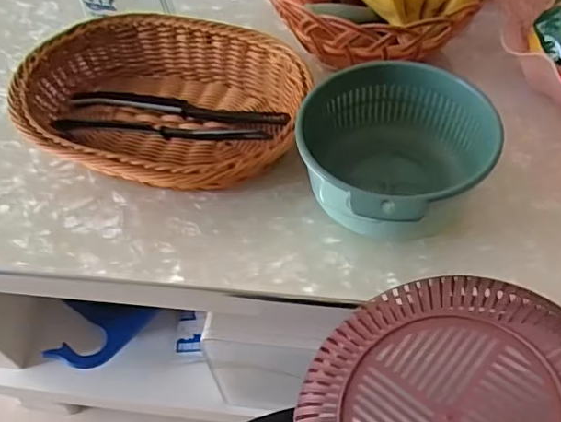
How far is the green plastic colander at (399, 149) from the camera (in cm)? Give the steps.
Opposite edges: (295, 141), (504, 141)
Real size ≈ 17.8 cm
Size in pixels = 504 - 295 = 209 px
Focal length ≈ 540 px
Depth = focal length * real size / size in pixels = 540 * 17.8 / 209 = 46.0 cm
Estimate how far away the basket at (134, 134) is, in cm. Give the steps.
Opposite edges: (10, 81), (295, 138)
Real size ≈ 27.8 cm
Size in pixels = sqrt((295 - 10)^2 + (138 - 81)^2) = 291 px
Depth = focal length * real size / size in pixels = 540 * 27.8 / 291 = 51.6 cm
